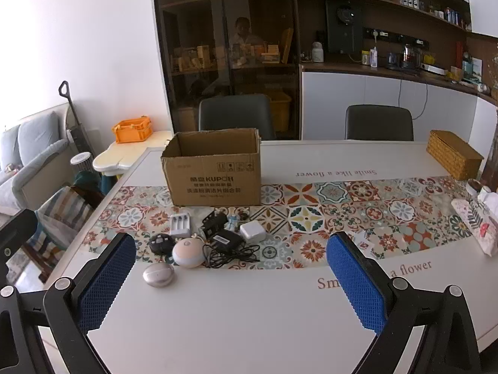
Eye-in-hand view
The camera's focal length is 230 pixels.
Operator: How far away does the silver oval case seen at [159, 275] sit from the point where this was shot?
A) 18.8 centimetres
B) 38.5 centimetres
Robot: B) 38.5 centimetres
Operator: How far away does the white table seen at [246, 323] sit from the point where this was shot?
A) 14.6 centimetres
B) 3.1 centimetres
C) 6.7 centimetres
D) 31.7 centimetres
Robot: D) 31.7 centimetres
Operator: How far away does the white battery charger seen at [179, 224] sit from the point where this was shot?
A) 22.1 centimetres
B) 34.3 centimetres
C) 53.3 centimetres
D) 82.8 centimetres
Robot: C) 53.3 centimetres
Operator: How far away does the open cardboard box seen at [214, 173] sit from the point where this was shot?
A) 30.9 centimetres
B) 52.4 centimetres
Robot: B) 52.4 centimetres
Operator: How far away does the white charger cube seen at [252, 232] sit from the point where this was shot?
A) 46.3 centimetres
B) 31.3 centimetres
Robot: A) 46.3 centimetres
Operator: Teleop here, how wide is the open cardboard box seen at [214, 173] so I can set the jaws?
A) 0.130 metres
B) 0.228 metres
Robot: B) 0.228 metres
